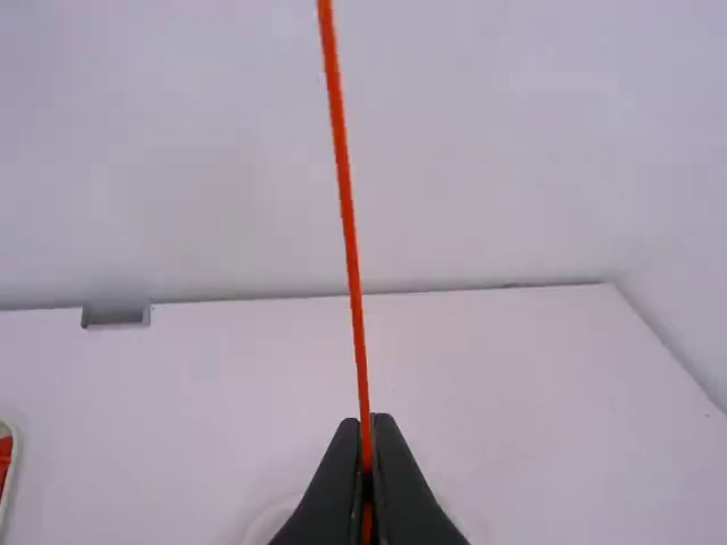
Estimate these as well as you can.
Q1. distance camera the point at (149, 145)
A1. About 39.2 centimetres.

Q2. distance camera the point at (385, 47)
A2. About 39.9 centimetres.

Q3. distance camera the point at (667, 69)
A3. About 52.0 centimetres.

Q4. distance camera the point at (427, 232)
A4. About 59.0 centimetres.

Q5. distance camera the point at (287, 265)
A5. About 55.0 centimetres.

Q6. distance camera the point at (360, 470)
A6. About 7.1 centimetres.

